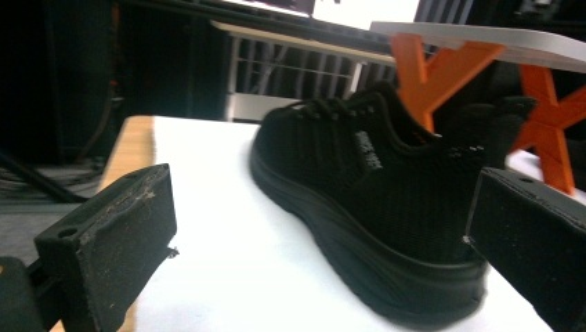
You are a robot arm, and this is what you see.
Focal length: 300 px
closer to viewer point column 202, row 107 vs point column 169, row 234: Point column 169, row 234
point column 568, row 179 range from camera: 15.6 inches
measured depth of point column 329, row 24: 67.0 inches
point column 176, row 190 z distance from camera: 10.0 inches
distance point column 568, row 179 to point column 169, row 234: 20.0 inches
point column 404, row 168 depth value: 7.4 inches
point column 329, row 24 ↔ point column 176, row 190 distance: 66.8 inches
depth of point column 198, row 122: 16.6 inches
